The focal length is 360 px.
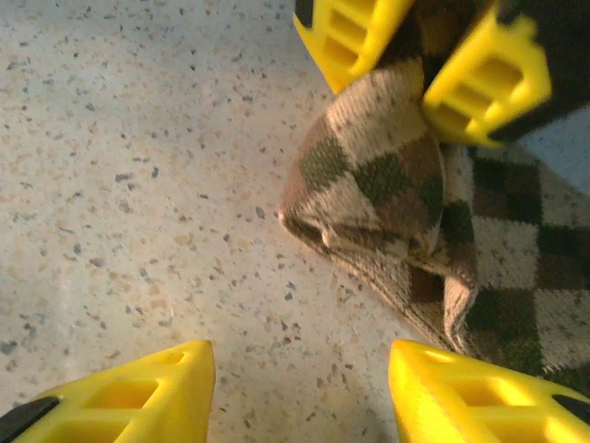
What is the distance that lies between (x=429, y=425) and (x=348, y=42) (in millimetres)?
88

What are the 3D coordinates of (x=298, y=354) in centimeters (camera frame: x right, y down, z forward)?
(0.1, 3.8, 10.6)

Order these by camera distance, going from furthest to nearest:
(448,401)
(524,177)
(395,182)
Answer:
(524,177), (395,182), (448,401)

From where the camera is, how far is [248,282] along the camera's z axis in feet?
0.367

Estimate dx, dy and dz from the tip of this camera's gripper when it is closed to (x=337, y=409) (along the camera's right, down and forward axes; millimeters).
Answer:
(10, 17, 9)

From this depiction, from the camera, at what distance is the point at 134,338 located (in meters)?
0.102

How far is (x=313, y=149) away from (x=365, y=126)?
15 mm

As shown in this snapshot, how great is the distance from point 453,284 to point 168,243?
0.086 metres

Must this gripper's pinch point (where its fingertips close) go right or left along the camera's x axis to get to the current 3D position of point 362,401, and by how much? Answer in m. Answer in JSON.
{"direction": "right", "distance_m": 0.018}

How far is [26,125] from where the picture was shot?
123 millimetres

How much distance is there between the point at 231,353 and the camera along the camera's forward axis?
0.104 m

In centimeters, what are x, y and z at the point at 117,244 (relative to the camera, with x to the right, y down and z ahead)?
(-5.6, 0.6, 11.2)

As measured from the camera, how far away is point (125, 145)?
12.4 centimetres

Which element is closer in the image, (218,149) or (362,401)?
(362,401)

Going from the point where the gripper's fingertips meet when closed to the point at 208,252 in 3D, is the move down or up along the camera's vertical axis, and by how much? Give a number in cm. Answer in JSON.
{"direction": "up", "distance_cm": 2.6}

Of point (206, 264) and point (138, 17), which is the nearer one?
point (206, 264)

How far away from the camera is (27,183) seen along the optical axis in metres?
0.115

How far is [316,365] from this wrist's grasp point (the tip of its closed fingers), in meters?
0.015

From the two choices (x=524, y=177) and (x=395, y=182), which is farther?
(x=524, y=177)

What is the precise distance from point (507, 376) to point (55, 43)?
179 mm

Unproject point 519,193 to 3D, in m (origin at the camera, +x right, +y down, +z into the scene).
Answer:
(0.078, -0.011, 0.125)

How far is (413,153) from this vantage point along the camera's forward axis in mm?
95

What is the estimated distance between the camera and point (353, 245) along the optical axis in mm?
96

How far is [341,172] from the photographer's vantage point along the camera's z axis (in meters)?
0.094

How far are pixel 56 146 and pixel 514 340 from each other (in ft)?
0.521

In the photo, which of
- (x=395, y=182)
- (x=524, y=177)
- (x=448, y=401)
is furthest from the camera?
(x=524, y=177)

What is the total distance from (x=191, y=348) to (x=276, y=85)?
0.103 meters
